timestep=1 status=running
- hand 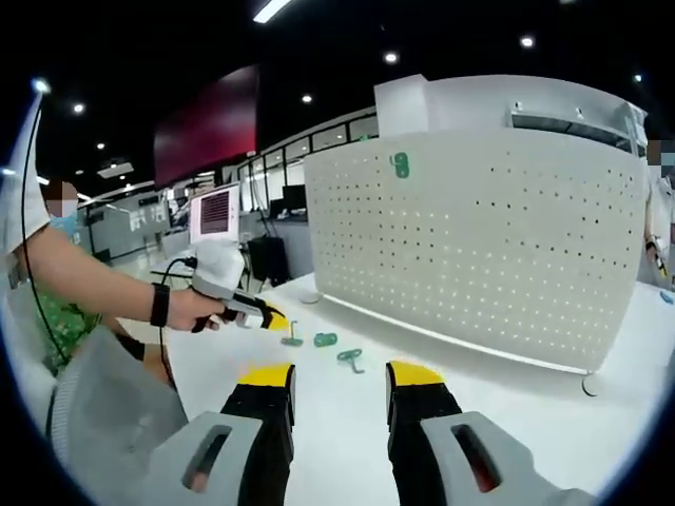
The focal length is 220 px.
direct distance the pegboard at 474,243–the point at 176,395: 55.6 cm
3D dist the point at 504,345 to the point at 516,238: 18.7 cm
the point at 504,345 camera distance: 29.3 cm
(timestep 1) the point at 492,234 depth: 27.6 cm
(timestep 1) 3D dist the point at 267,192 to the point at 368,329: 553.8 cm
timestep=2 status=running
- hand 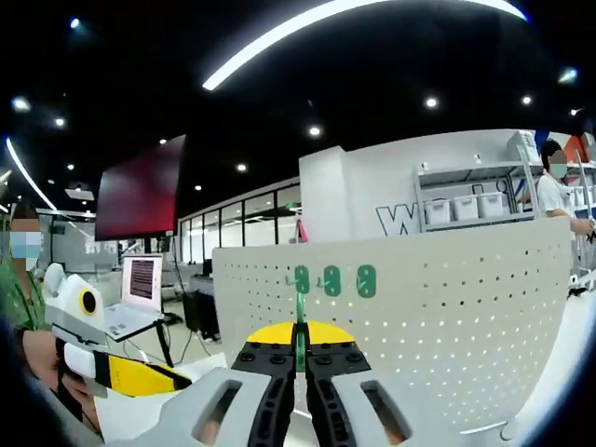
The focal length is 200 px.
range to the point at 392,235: 241.9 cm
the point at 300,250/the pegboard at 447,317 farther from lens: the point at 300,250
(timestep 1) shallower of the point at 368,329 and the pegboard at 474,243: the pegboard at 474,243
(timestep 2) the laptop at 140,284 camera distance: 60.0 cm
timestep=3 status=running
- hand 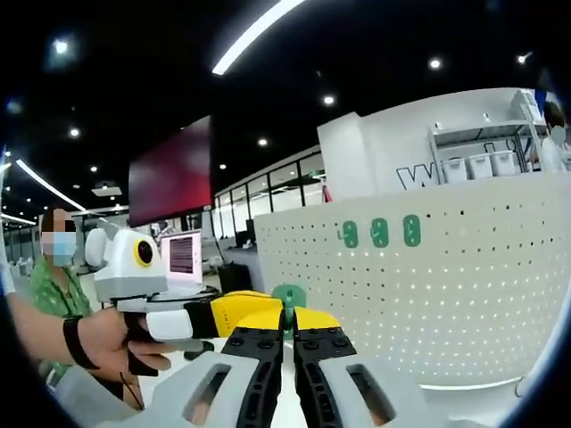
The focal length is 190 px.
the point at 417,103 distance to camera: 183.7 cm
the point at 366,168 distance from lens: 234.7 cm
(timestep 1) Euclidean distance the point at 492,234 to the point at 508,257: 4.4 cm
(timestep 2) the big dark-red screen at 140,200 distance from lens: 53.2 cm
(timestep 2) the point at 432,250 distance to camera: 19.8 cm
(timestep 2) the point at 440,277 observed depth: 19.0 cm
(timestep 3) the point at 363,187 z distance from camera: 241.2 cm
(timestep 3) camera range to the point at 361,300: 28.8 cm
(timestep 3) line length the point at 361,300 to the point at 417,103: 293.2 cm
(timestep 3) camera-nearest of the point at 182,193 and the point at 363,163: the point at 182,193
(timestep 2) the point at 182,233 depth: 582.7 cm
